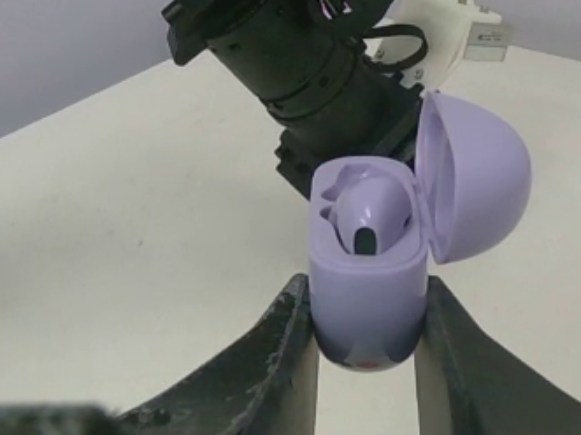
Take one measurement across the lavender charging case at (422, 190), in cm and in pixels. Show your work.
Actual span: about 4.6 cm
Edge pixels: (315, 322), (487, 111)
Span in the image = sqrt((487 - 315)^2 + (322 - 111)^2) = 272 px
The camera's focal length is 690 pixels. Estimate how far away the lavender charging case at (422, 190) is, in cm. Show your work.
Distance from the camera = focal length * actual span / span in the image = 690 * 4.6 / 272 = 11.7 cm
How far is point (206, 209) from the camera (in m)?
0.547
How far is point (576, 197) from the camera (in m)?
0.501
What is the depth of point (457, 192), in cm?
10.3
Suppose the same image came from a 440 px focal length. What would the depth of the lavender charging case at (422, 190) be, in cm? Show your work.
Distance from the camera = focal length * actual span / span in the image = 440 * 4.6 / 272 = 7.4 cm
